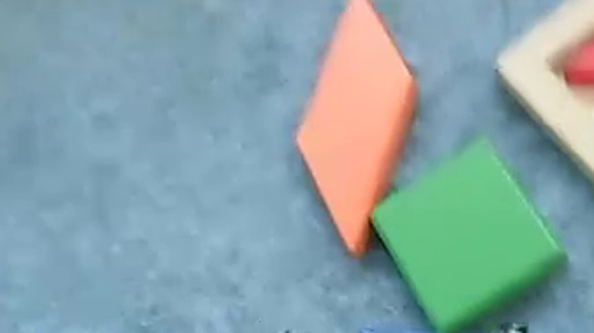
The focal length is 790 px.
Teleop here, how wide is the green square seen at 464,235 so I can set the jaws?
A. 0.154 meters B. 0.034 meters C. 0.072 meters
B
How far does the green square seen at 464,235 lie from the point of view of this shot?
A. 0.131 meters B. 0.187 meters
B
